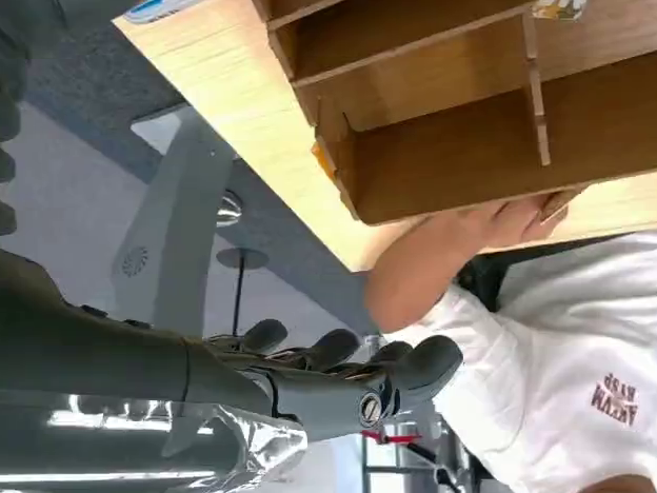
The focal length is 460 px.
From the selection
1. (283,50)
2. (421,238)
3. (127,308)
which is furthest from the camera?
(127,308)

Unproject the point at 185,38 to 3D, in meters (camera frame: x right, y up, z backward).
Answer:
(-0.095, 0.138, -0.300)

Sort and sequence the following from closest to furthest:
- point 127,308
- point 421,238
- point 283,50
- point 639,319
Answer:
point 283,50 < point 421,238 < point 639,319 < point 127,308

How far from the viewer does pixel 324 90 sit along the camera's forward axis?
0.237 meters

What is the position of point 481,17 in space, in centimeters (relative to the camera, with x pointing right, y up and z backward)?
(5.7, 8.6, -17.1)

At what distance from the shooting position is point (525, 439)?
65.9cm

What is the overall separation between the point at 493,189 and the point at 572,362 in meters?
0.574

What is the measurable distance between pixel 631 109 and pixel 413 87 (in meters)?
0.102

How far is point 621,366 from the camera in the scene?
68.4 cm

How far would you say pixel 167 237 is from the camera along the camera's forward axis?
52.22 inches

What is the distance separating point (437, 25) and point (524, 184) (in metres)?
0.085

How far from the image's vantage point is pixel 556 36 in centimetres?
21.6

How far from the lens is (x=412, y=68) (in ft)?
0.764

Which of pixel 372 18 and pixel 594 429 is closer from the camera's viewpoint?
pixel 372 18

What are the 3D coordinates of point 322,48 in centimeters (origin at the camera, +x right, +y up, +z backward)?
(-0.3, 8.9, -20.5)

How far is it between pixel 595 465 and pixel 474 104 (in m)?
0.614

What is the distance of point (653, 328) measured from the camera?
735 mm

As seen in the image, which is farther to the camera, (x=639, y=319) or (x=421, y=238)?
(x=639, y=319)

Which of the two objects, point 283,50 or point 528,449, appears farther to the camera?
point 528,449

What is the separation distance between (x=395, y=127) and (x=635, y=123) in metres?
0.116

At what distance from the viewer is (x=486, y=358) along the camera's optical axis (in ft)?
2.114

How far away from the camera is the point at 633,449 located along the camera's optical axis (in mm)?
635

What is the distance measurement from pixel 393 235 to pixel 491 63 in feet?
1.128
